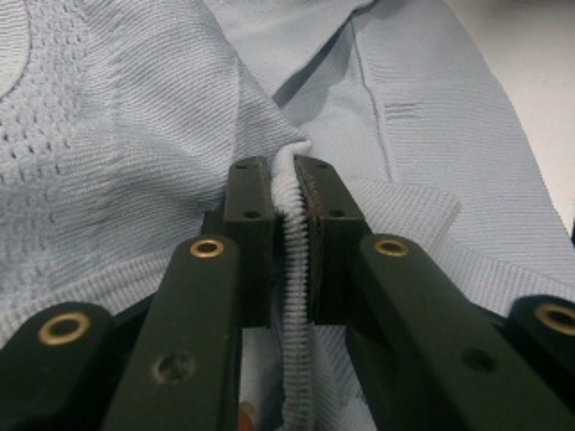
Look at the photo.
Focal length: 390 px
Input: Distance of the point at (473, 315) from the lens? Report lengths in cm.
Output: 6.3 centimeters
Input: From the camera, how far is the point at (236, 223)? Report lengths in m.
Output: 0.086 meters
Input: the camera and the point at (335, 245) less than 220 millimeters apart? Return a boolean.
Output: True
